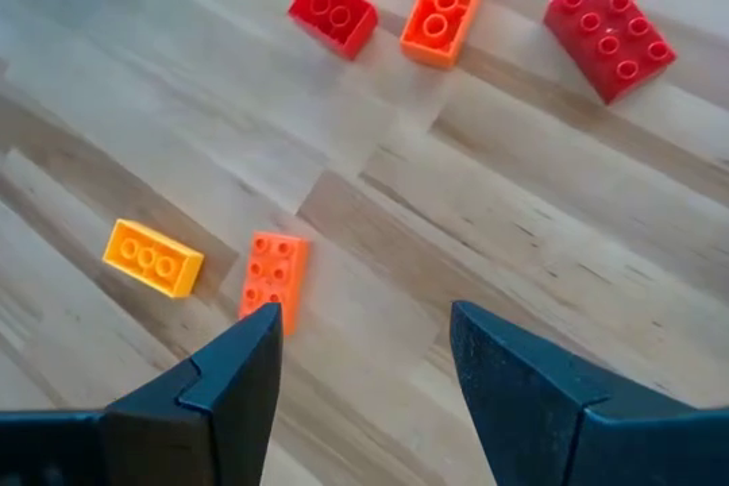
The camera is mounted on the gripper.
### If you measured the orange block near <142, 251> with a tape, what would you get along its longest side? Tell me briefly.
I make the orange block near <142, 251> about 6.7 centimetres.

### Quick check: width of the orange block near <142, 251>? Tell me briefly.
Looks like 3.6 centimetres.

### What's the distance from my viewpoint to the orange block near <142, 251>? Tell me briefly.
Maybe 29.9 centimetres.

